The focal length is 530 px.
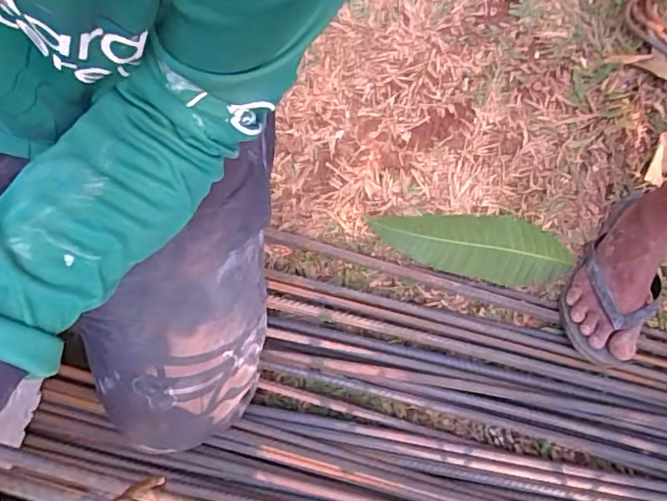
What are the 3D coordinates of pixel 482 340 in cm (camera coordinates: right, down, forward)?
(20.0, 12.0, 69.0)

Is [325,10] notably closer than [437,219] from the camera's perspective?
Yes

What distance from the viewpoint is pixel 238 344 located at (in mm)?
565

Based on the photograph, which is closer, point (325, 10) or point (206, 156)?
point (325, 10)

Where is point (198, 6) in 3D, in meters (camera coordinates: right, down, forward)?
(-0.064, -0.118, 0.263)

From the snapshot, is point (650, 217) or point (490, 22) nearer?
point (650, 217)

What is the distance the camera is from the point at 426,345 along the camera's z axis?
709mm

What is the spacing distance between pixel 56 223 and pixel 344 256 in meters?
0.47

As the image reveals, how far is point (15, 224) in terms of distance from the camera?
0.31 metres

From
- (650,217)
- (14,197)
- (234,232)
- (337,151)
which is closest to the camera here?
(14,197)

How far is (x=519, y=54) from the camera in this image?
2.581ft

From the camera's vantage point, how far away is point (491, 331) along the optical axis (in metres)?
0.70

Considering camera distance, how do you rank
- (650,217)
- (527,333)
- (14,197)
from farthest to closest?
(527,333) > (650,217) > (14,197)

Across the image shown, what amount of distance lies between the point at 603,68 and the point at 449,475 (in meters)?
0.61

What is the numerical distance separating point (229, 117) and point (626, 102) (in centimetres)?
66.8

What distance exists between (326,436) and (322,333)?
0.14 meters

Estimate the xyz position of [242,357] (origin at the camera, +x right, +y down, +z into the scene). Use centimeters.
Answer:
(-9.7, 11.6, 57.8)

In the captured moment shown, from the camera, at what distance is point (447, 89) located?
2.558 ft

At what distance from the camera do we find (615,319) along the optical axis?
64.8 cm

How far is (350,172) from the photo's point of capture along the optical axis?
773mm

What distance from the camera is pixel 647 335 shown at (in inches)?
27.92

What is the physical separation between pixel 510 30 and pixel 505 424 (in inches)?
22.79

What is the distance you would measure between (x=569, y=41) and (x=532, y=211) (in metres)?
0.28
